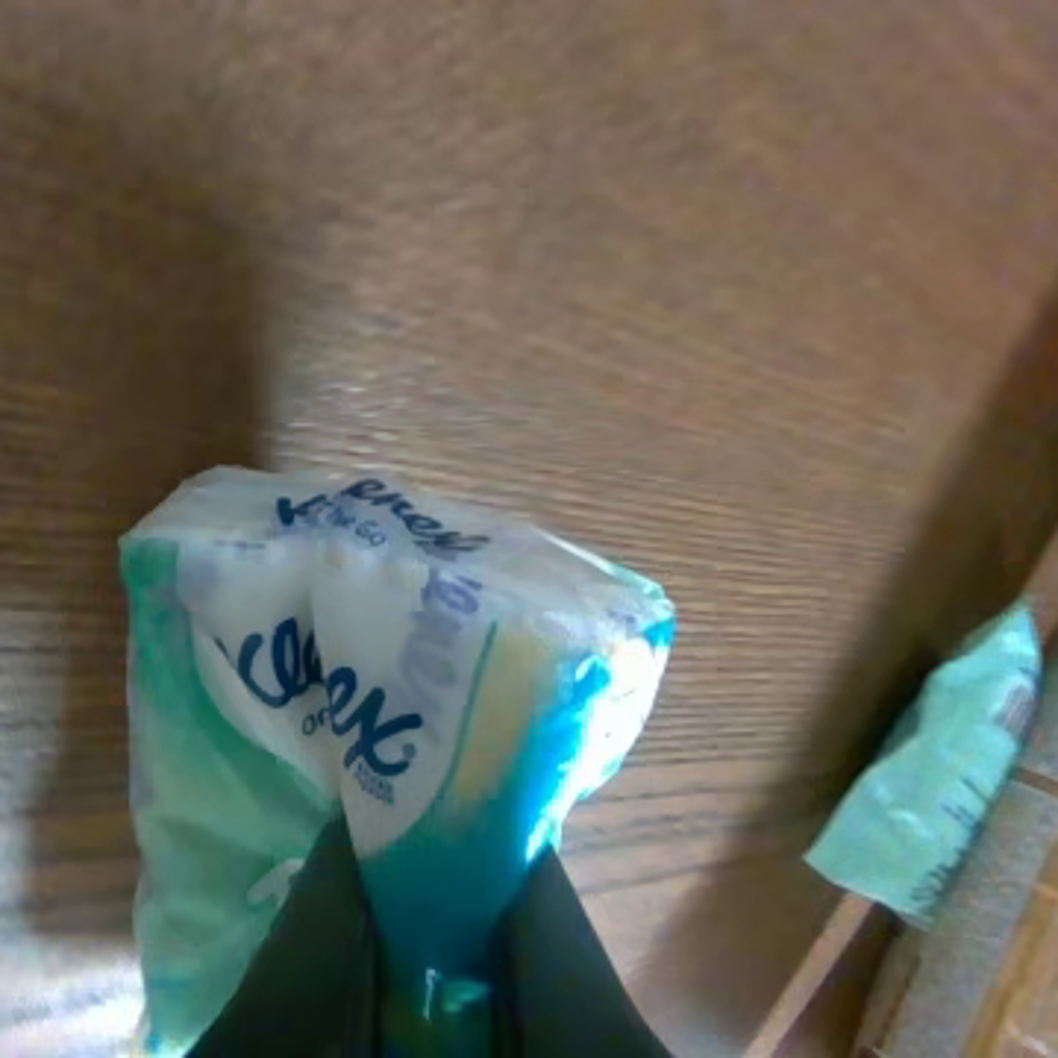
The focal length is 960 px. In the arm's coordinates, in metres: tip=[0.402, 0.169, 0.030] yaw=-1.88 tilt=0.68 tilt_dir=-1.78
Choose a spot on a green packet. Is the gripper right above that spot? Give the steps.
Green packet: pixel (889, 850)
Going straight down, the gripper lands at: (246, 715)
Gap right in the picture: about 0.162 m
Gap up in the picture: about -0.094 m
Picture right, in the arm's axes = (cos(yaw), sin(yaw)) = (cos(-1.88), sin(-1.88)) = (-0.304, -0.953)
Picture up, in the arm's axes = (-sin(yaw), cos(yaw)) = (0.953, -0.304)
Move = gap right * picture right + gap up * picture up = 0.162 * (-0.304, -0.953) + (-0.094) * (0.953, -0.304) = (-0.139, -0.126) m
Target = tip + move = (0.402, 0.169) + (-0.139, -0.126) = (0.263, 0.043) m
Length of the move = sqrt((-0.139)^2 + (-0.126)^2) = 0.188 m
Lined up (within 0.02 m)? 0.188 >= 0.02, so no
